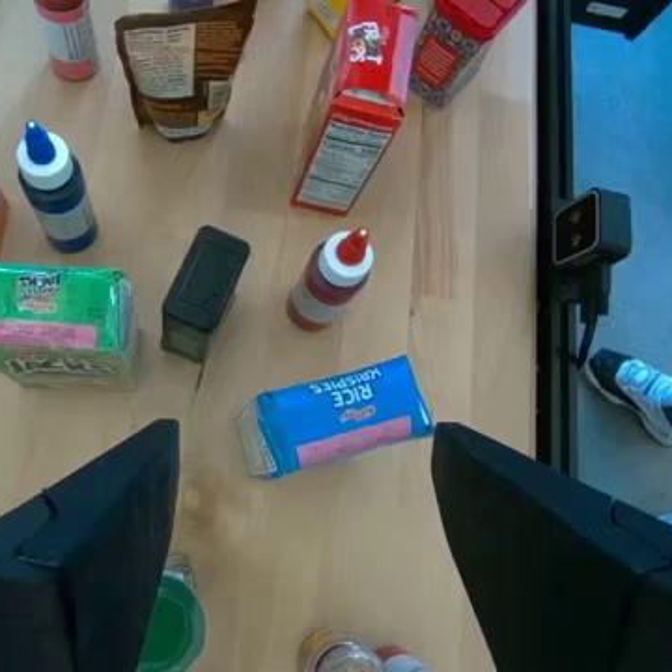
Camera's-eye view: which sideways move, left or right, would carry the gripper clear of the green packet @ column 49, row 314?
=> Right.
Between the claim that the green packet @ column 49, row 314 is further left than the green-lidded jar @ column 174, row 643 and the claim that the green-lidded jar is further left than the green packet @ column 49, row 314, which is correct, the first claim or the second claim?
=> The first claim.
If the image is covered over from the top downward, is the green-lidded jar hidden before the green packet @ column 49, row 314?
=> No.
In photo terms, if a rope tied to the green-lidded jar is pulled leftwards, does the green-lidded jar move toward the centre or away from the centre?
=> Away from the centre.
